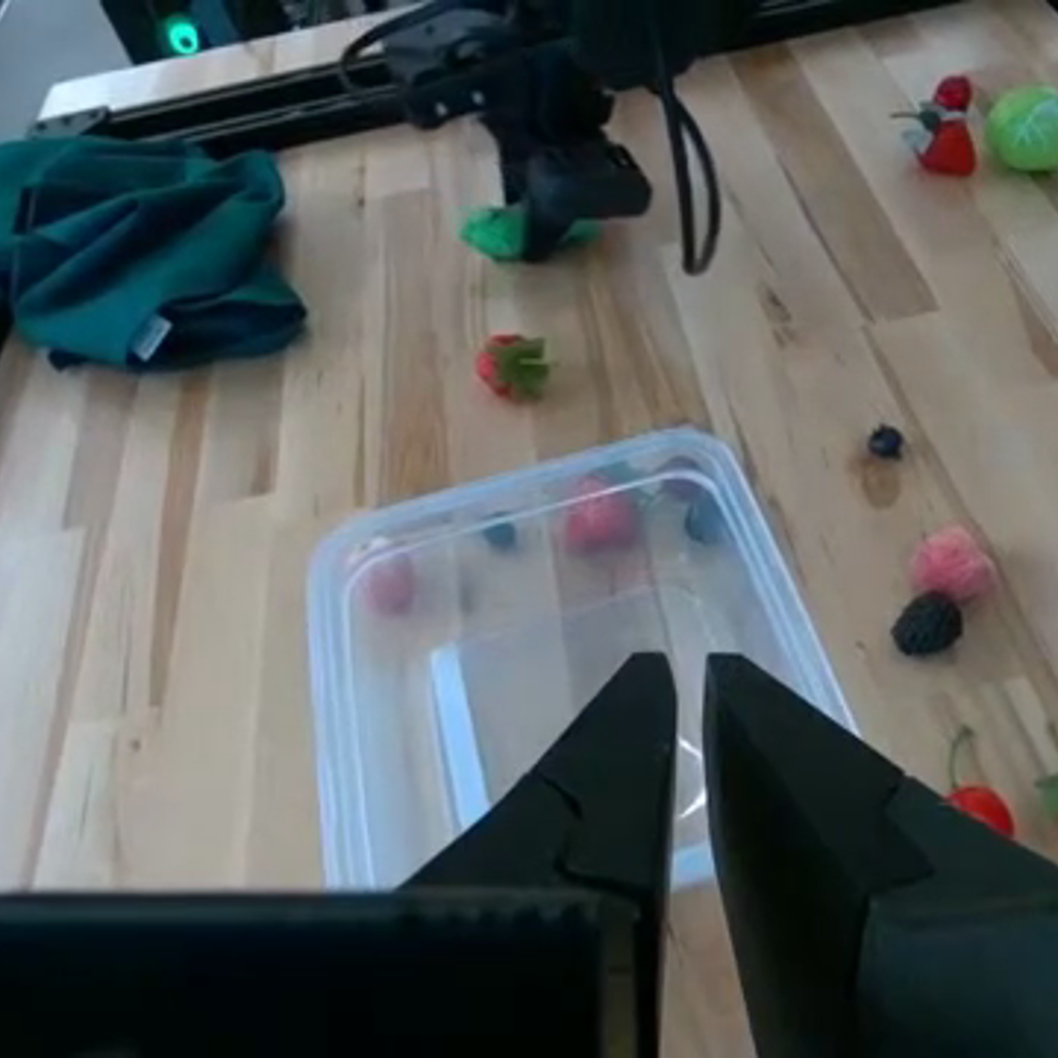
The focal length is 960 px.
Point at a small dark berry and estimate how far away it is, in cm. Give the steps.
Position in the image: (924, 633)
Opposite edges: (894, 642), (960, 609)
Apparent span = √((960 − 894)² + (642 − 609)²) = 74 px
Real span ≈ 2.9 cm
Distance = focal length × real span ÷ apparent span = 960 × 2.9 ÷ 74 = 37.6 cm
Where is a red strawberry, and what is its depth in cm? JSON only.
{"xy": [603, 515], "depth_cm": 45.0}
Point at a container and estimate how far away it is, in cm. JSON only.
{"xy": [495, 589], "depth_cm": 43.7}
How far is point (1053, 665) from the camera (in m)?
0.38
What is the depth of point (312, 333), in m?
0.57
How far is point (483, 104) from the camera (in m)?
0.49
